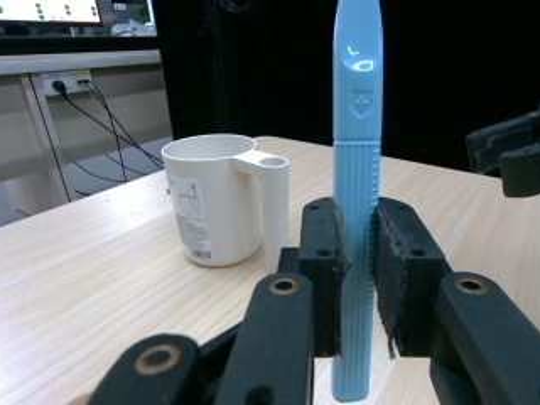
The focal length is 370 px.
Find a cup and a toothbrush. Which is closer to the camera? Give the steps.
Cup: pixel (226, 179), depth: about 27.8 cm
Toothbrush: pixel (358, 24), depth: about 8.3 cm
Depths: 8.3 < 27.8
Closer: toothbrush
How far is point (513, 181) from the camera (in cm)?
17.8
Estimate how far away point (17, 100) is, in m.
1.25
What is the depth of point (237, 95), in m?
1.36
